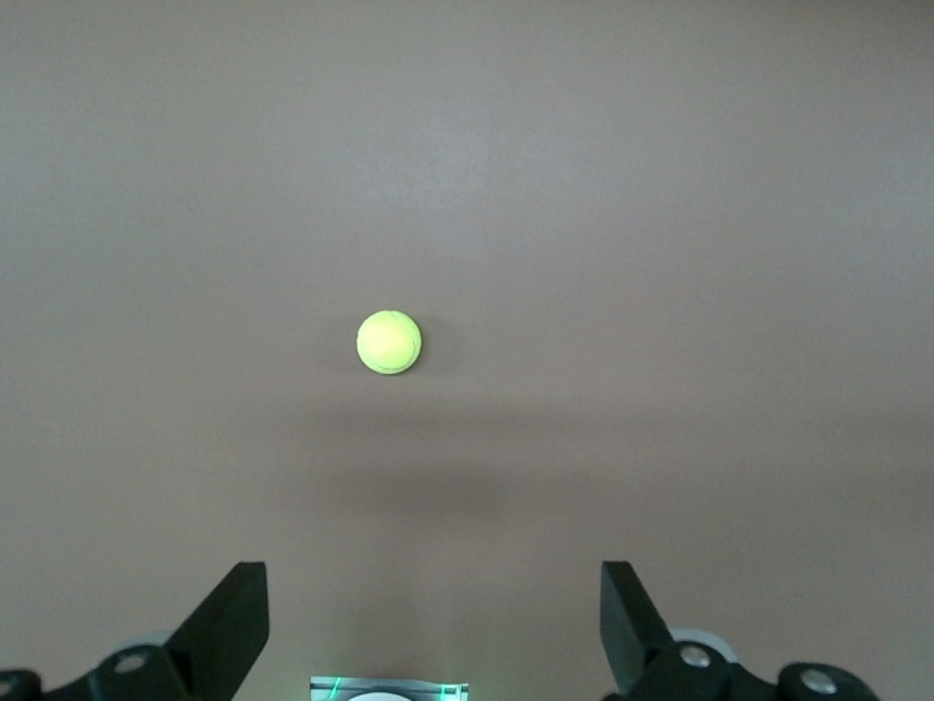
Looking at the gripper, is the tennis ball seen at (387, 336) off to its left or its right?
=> left
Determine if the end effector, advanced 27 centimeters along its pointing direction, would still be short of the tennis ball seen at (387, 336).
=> yep
